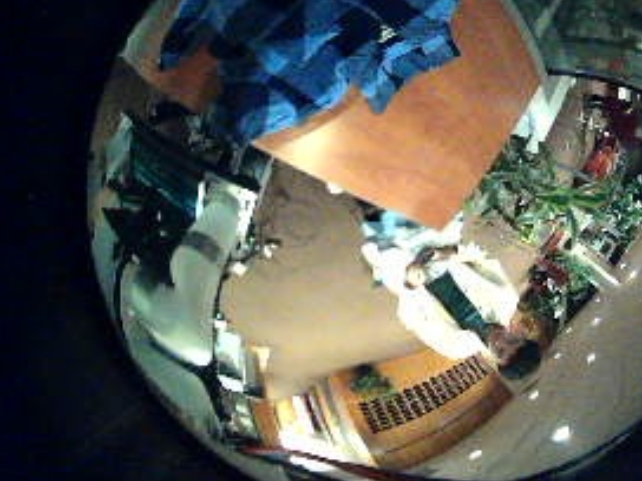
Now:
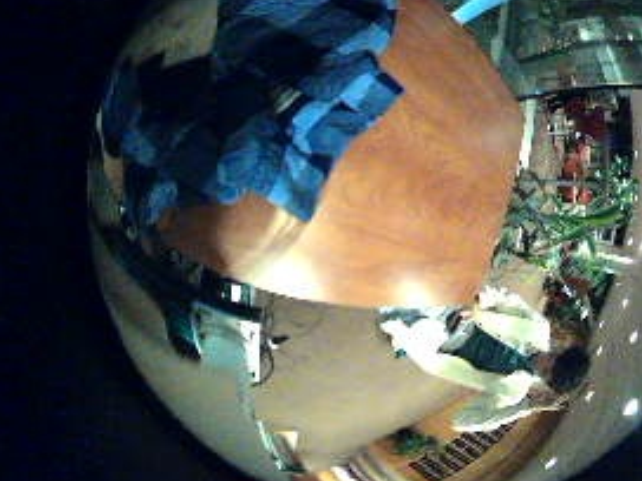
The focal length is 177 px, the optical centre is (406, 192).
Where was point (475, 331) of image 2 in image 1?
[445, 275]
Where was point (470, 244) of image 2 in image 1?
[449, 171]
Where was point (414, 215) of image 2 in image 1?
[398, 123]
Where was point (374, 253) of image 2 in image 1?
[357, 144]
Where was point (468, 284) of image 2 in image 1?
[440, 210]
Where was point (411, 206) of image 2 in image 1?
[397, 114]
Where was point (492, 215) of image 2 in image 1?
[478, 155]
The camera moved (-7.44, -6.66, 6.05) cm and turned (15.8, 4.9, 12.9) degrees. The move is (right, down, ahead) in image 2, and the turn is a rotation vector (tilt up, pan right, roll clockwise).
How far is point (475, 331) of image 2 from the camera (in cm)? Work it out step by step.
Same point in image 1: (445, 275)
Lens distortion: too large to triangulate
Depth by eye ≈ 61.9 cm
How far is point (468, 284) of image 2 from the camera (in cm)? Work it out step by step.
Same point in image 1: (440, 210)
Lens distortion: too large to triangulate
Depth by eye ≈ 38.9 cm
